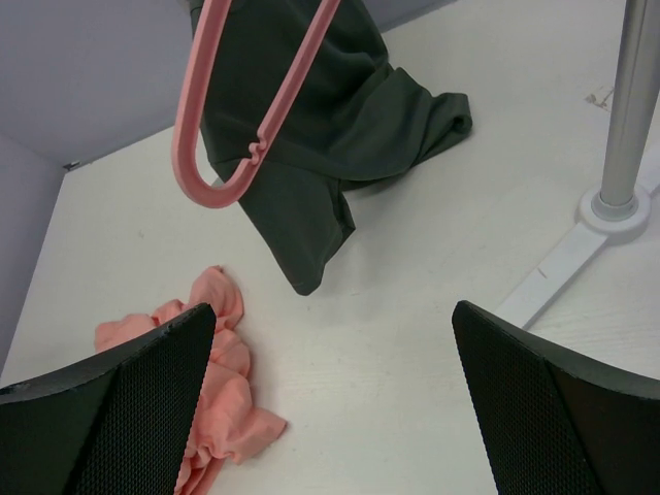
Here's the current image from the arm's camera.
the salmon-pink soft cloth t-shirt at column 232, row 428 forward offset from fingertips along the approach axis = 5.0 cm.
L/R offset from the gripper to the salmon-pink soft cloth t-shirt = 11.1 cm to the left.
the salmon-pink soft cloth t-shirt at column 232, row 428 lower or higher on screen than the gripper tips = Lower.
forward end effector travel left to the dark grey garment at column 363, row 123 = 37.0 cm.
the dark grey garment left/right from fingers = 3.2 cm to the right.
